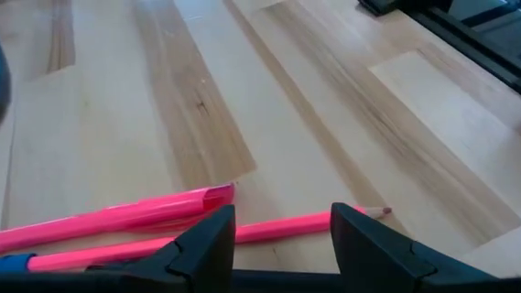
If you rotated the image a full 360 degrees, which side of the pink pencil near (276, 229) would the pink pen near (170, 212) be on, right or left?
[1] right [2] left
2

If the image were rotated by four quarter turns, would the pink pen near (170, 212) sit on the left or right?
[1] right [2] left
2

